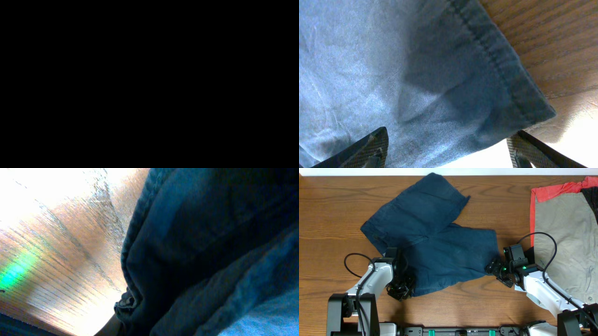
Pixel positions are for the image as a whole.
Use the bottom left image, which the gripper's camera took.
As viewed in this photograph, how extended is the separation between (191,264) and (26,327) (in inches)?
6.69

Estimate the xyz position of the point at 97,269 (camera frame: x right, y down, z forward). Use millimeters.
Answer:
(-27, 9, 79)

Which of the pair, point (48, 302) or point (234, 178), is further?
point (48, 302)

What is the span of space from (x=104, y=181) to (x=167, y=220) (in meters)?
0.03

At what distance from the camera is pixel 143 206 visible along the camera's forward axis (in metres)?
0.05

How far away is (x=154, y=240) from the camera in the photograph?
0.201 feet

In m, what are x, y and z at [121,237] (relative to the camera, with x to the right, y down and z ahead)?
(-0.012, -0.006, 0.063)

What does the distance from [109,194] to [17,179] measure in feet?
0.10

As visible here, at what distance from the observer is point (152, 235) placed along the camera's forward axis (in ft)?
0.20

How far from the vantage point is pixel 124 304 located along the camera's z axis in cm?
8.2

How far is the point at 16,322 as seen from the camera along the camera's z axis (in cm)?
13.8

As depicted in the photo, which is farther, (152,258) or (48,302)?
(48,302)

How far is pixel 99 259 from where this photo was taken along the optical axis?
73 mm

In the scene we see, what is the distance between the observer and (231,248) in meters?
0.06

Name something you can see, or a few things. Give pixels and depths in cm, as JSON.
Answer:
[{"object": "clothes", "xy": [210, 238], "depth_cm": 5.9}, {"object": "table", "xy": [28, 196], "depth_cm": 5.2}]

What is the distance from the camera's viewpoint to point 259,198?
0.162 ft

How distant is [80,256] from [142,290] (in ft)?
0.11

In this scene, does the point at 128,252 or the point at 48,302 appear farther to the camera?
the point at 48,302
